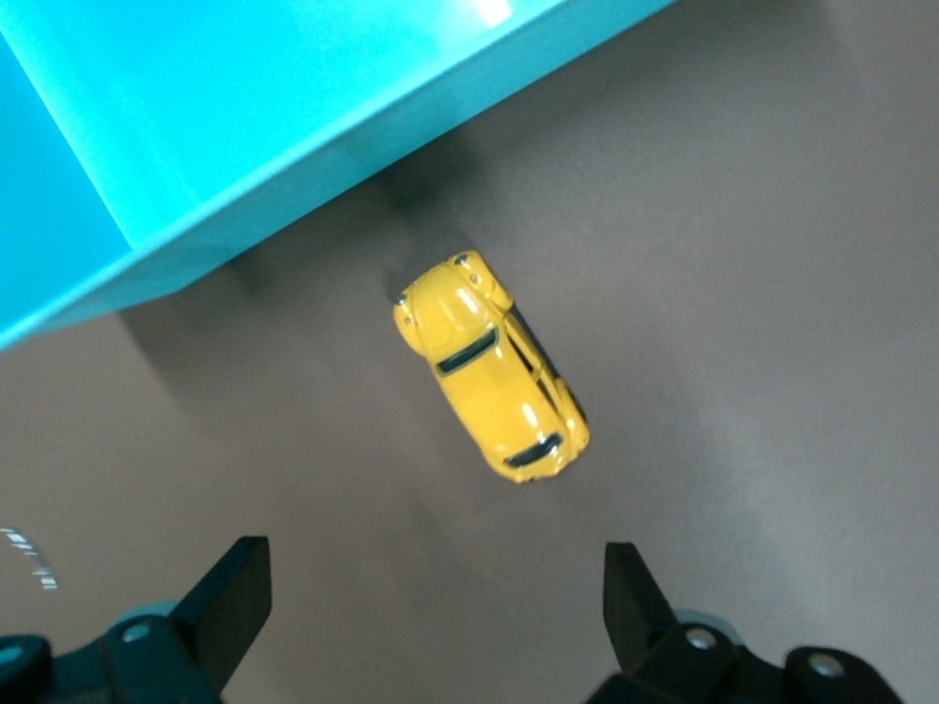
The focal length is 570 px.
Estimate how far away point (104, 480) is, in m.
0.30
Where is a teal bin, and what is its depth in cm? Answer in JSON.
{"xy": [173, 131], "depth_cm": 25.7}
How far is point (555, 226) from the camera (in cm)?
24.6
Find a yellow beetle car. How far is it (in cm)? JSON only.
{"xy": [458, 319], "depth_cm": 22.9}
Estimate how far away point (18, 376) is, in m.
0.29
